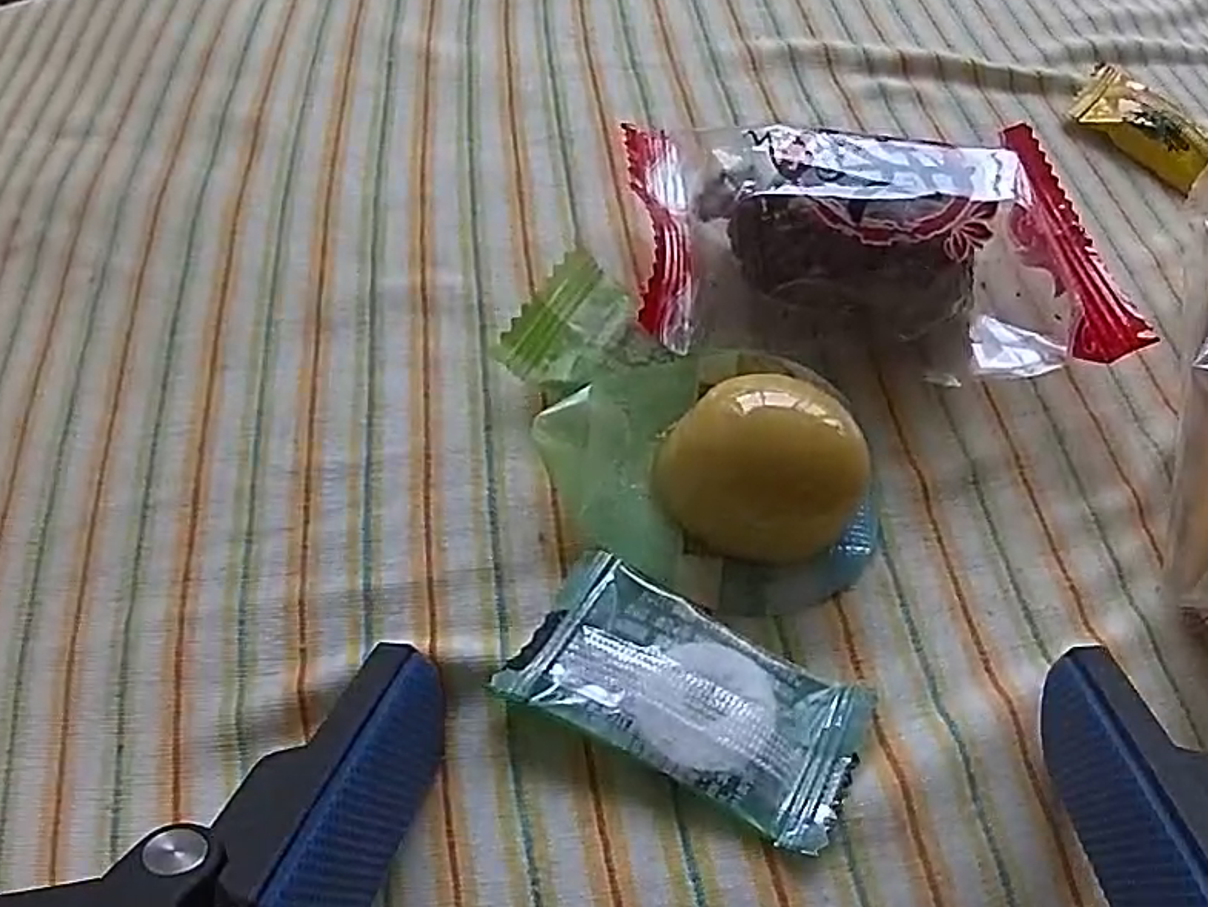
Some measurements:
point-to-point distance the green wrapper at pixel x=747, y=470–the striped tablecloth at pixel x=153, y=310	110 mm
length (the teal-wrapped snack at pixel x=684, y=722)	45 mm
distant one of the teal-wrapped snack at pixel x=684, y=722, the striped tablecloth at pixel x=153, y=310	the striped tablecloth
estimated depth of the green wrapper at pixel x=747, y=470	124 mm
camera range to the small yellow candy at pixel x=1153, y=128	209 mm
